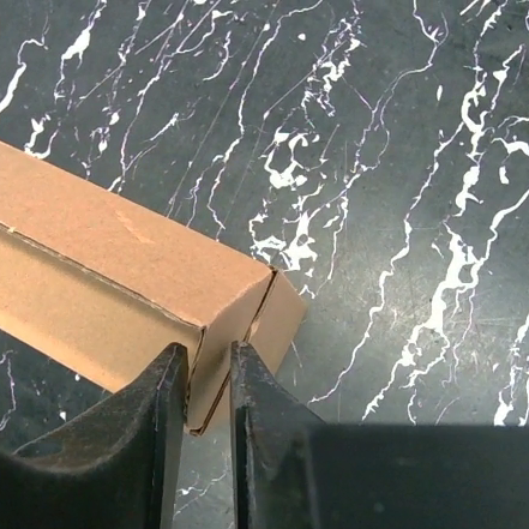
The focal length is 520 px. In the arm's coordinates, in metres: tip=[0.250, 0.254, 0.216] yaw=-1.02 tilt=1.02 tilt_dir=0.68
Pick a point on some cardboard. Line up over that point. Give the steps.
Cardboard: at (73, 269)
Going straight down, the gripper lands at: (218, 355)
Gap right in the picture ≈ -0.049 m
Gap up in the picture ≈ 0.030 m
Picture right, in the arm's axes = (cos(yaw), sin(yaw)) = (cos(-1.02), sin(-1.02)) = (0.523, -0.852)
Picture up, in the arm's axes = (-sin(yaw), cos(yaw)) = (0.852, 0.523)
Move = gap right × picture right + gap up × picture up = -0.049 × (0.523, -0.852) + 0.030 × (0.852, 0.523) = (0.000, 0.057) m
Goal = tip + move = (0.250, 0.254) + (0.000, 0.057) = (0.250, 0.311) m
Distance to move = √(0.000² + 0.057²) = 0.057 m
Lined up already (within 0.02 m)? 0.057 ≥ 0.02, so no
